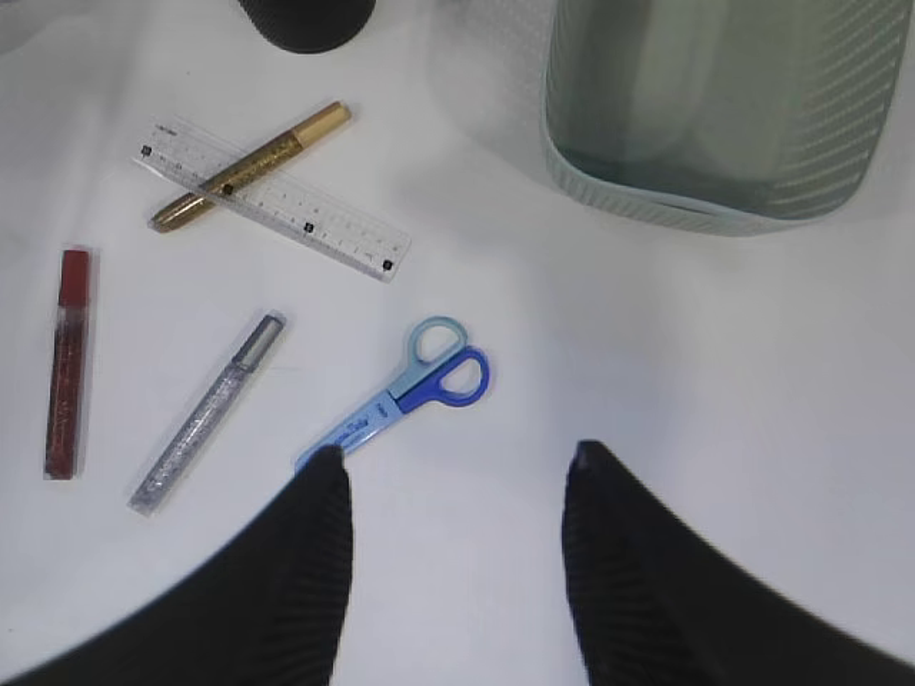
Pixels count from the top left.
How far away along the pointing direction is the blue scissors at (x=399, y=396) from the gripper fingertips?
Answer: Moving straight along its axis, the tool tip reaches the level of the blue scissors at (x=399, y=396) after 24 centimetres.
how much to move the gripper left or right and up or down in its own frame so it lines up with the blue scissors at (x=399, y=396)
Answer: The alignment correction needed for the blue scissors at (x=399, y=396) in the gripper's frame is 3 centimetres left and 13 centimetres down.
